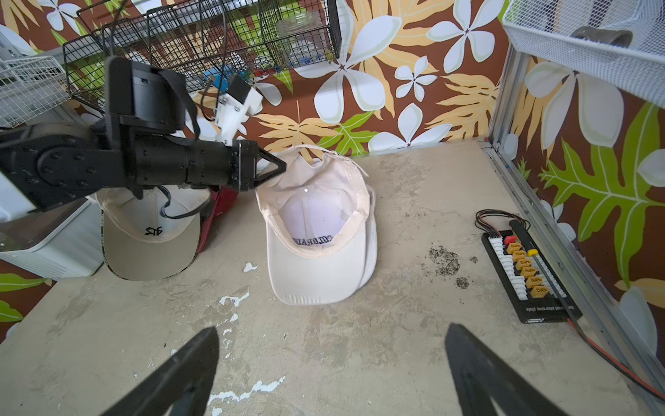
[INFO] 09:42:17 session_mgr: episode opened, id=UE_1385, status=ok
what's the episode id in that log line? The episode id is UE_1385.
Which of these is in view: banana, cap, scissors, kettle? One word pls Cap
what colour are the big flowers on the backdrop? The big flowers are white.
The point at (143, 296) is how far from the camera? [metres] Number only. 0.510
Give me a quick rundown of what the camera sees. A black robot arm with a gripper reaches in from the left over a worn tabletop, with its jaws by an upturned pale cap. More caps sit on the left, and a black board with yellow connectors is on the right. Behind it all is a floral-patterned backdrop with wire baskets in front of it.
